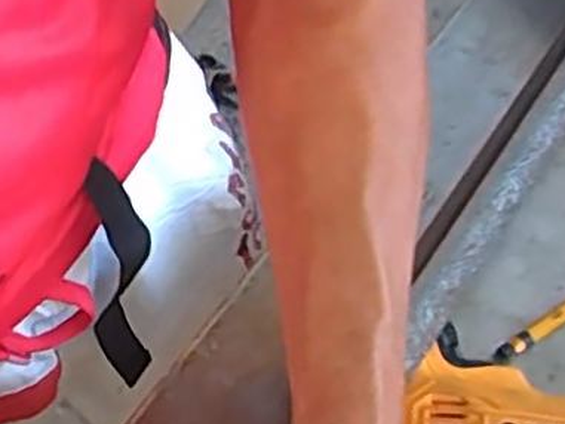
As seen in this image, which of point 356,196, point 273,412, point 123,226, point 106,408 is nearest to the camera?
point 356,196

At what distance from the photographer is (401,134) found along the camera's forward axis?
331 mm

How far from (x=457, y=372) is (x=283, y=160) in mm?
170

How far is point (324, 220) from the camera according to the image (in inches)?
13.01

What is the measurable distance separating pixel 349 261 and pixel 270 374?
0.169 m

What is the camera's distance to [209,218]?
54.8cm

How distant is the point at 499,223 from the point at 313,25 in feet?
0.668

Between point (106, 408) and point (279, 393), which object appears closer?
point (279, 393)

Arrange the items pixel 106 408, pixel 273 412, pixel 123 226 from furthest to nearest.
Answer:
pixel 106 408, pixel 273 412, pixel 123 226

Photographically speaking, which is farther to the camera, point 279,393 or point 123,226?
point 279,393

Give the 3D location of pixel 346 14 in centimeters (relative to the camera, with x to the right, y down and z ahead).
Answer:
(2.2, -7.0, 32.6)

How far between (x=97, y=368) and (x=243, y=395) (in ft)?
0.405

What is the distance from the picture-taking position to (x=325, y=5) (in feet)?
1.063

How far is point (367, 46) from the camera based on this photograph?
12.91 inches

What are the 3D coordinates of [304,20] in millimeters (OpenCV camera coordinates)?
(7, -68, 325)

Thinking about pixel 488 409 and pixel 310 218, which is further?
pixel 488 409

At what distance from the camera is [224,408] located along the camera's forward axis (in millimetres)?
477

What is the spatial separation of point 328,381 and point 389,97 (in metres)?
0.105

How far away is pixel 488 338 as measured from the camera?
51.1cm

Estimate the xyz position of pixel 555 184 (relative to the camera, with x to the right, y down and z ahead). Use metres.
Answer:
(0.167, -0.016, 0.572)

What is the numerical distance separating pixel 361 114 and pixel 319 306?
0.233 ft

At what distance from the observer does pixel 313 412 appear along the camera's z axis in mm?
326

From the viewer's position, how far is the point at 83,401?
624 mm
